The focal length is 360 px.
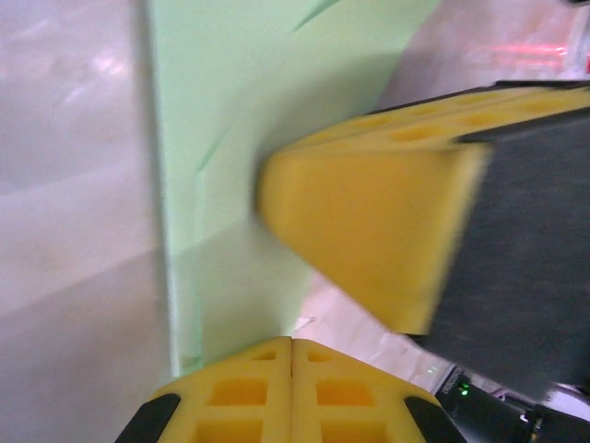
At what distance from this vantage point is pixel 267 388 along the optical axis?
6.9 cm

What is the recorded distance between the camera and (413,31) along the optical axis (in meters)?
0.11

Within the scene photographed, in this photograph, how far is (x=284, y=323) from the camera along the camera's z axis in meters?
0.10

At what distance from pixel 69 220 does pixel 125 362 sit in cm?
3.1

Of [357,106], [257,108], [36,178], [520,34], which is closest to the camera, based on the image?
[36,178]

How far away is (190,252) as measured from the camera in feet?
0.23

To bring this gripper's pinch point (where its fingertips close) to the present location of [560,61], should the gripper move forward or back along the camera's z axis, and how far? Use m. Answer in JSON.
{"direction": "forward", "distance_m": 0.194}

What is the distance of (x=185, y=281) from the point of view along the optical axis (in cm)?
7.3

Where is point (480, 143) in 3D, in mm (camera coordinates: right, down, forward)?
(26, -11, 50)

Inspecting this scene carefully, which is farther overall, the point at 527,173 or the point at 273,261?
the point at 273,261

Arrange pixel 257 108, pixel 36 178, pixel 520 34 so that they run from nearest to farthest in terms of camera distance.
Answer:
pixel 36 178, pixel 257 108, pixel 520 34

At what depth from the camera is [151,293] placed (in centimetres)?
6.7

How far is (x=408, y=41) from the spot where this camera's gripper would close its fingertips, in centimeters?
9.6

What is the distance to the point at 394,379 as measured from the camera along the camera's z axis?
70 mm

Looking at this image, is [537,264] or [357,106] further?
[357,106]

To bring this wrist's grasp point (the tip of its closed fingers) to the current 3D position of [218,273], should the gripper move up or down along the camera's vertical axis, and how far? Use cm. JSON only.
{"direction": "up", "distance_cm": 2.4}

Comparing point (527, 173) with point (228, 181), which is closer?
point (527, 173)

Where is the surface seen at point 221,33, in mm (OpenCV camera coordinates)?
(-11, -32, 61)

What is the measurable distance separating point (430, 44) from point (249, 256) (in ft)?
0.30

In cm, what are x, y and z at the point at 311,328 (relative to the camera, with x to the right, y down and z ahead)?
(0.7, 3.4, 11.8)

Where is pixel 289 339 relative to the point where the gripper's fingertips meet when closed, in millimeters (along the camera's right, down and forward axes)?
(-1, -6, -4)

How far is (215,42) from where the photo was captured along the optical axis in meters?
0.06

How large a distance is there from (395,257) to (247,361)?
0.04m

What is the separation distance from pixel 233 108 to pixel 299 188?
0.02m

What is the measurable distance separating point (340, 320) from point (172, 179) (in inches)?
3.59

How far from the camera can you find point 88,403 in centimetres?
6.5
